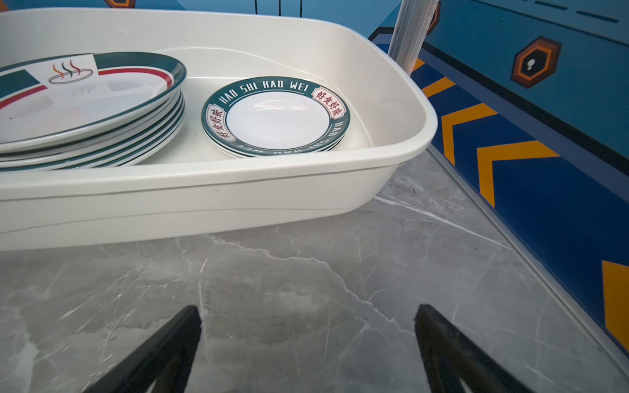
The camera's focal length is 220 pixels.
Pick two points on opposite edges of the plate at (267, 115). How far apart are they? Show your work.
Physical size ≈ 17.9 cm
Opposite edges: (201, 120), (348, 110)
Size in pixels = √((348 - 201)² + (120 - 110)²) = 147 px
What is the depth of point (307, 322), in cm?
15.7
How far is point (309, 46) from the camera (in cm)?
35.6
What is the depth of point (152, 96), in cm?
26.4
